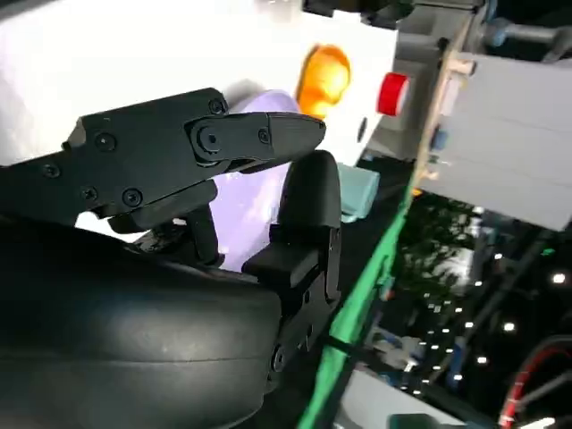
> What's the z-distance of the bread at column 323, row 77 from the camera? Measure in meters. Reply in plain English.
Estimated at 0.41 m.
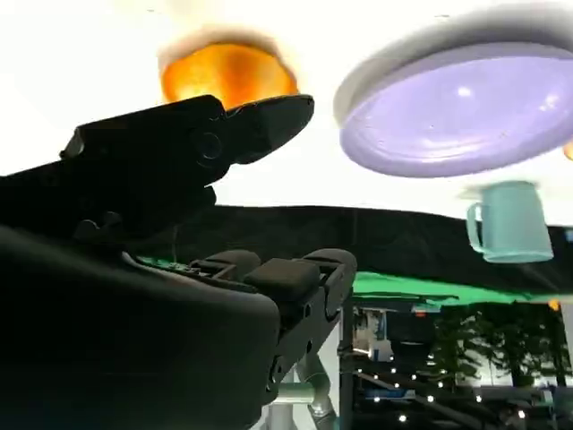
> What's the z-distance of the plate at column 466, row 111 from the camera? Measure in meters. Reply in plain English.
Estimated at 0.31 m.
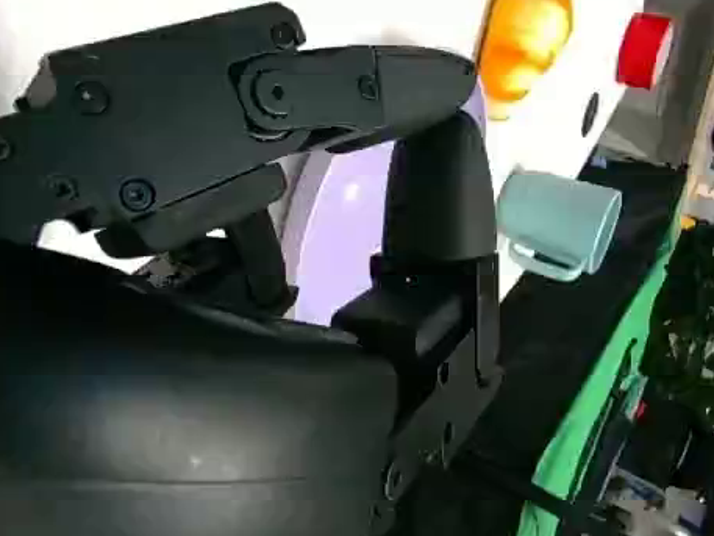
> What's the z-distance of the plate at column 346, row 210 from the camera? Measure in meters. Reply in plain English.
Estimated at 0.34 m.
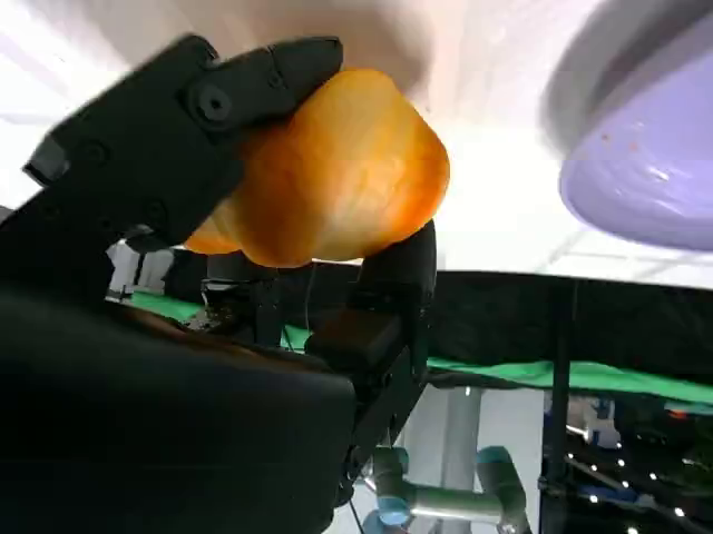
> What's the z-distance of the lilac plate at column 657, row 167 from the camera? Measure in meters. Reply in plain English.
Estimated at 0.18 m.
